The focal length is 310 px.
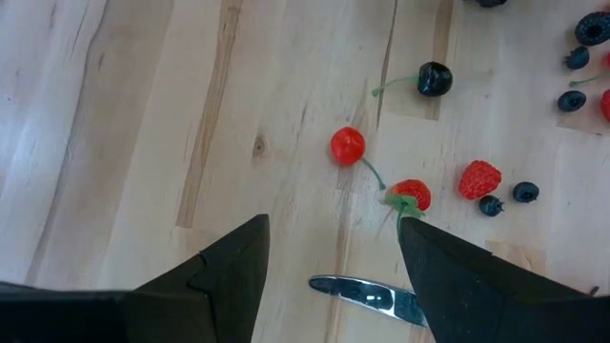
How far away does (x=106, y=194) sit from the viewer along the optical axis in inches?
8.72

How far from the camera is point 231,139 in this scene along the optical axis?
227 millimetres

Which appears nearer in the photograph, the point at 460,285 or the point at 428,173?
the point at 460,285

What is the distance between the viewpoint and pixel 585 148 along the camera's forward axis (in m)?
0.23

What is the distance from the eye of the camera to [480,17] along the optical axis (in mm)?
242

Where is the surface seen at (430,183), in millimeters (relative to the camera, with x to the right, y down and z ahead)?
(88, 6, 222)

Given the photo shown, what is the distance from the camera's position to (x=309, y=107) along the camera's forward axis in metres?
0.23

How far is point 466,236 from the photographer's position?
216 mm

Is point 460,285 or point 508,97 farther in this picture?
point 508,97

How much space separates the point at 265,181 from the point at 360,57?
0.392 ft

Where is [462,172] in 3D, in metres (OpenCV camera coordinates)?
(0.112, -0.001, 0.222)

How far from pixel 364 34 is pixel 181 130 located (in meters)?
0.16

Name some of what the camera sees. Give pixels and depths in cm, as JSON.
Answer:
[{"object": "cherry", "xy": [348, 146], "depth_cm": 20.9}, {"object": "strawberry", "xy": [410, 191], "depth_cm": 20.9}]

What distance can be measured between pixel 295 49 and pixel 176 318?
226mm

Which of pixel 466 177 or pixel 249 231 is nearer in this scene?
pixel 249 231

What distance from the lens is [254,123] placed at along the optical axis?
0.23 m

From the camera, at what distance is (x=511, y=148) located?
22.5cm
